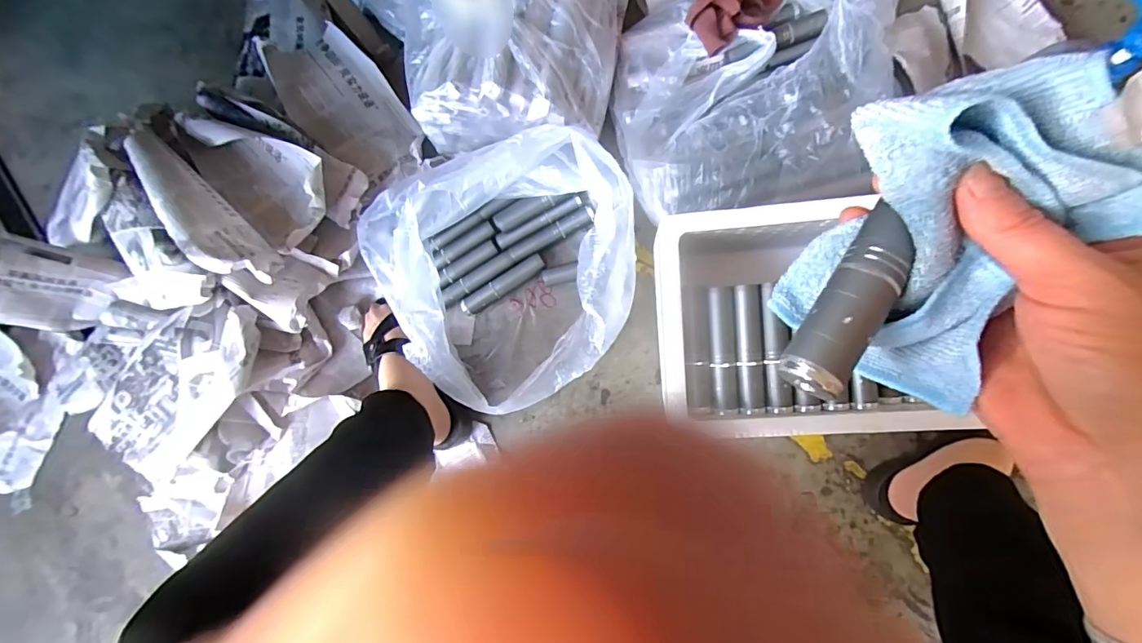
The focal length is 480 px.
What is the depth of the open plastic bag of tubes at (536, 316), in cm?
62.7
